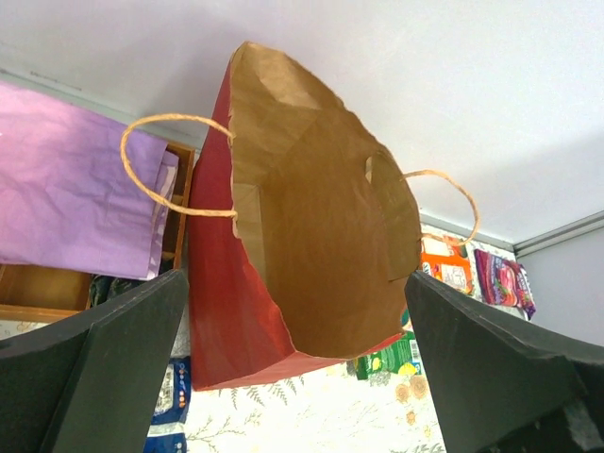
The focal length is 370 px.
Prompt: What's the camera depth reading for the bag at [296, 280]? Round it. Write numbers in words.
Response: fifty-two centimetres

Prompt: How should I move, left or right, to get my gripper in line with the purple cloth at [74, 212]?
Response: left

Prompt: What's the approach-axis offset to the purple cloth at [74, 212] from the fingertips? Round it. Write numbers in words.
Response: eighteen centimetres

